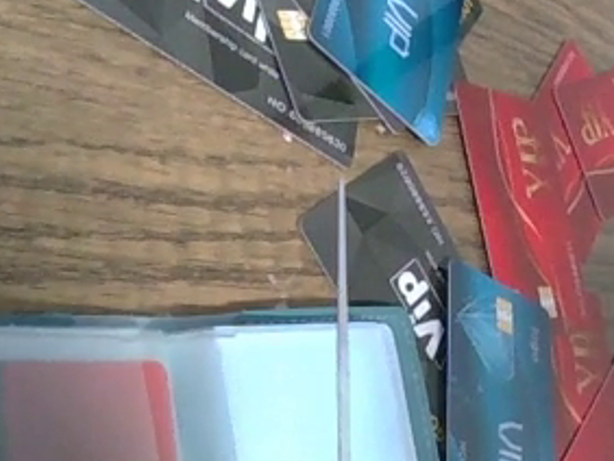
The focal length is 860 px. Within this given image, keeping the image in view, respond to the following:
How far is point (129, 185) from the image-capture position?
0.623 ft

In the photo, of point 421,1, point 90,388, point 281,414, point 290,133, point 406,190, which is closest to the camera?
point 90,388

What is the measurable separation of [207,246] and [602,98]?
0.220 metres

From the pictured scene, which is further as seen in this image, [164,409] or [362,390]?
[362,390]

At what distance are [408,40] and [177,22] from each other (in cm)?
8.5

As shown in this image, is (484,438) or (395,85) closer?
(484,438)

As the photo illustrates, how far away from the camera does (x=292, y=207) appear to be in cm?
22.1

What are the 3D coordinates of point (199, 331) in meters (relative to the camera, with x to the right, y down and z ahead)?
(-0.022, 0.021, 0.176)

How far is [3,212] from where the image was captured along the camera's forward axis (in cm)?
16.9

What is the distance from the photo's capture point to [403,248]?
0.244 meters

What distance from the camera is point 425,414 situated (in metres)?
0.222

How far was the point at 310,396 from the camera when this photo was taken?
188 mm

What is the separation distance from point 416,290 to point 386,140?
0.045m

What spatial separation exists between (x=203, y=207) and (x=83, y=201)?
0.099ft

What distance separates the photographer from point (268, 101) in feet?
0.742

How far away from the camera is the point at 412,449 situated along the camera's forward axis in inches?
8.25

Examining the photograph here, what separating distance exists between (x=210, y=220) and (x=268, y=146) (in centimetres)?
3.1

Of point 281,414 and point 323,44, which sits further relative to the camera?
point 323,44

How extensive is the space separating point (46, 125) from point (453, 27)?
0.520 feet

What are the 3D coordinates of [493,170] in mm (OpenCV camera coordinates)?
(62, -19, 285)

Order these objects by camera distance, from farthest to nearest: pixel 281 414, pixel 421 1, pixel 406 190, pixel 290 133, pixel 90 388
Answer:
pixel 421 1
pixel 406 190
pixel 290 133
pixel 281 414
pixel 90 388

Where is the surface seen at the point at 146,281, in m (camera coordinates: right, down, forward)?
(-0.034, 0.011, 0.185)

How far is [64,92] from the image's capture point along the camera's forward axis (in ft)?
0.613
